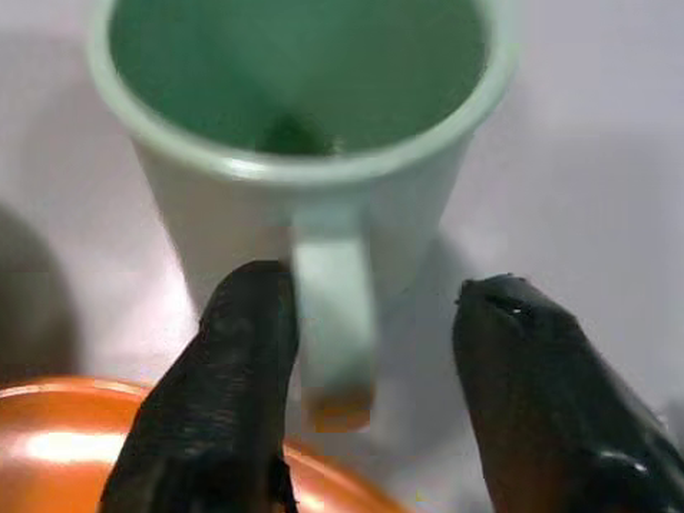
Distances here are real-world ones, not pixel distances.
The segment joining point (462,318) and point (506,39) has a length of 61 mm.
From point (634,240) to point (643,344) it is 35 mm.
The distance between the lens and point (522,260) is 181 mm.
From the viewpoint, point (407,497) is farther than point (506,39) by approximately 28 mm.
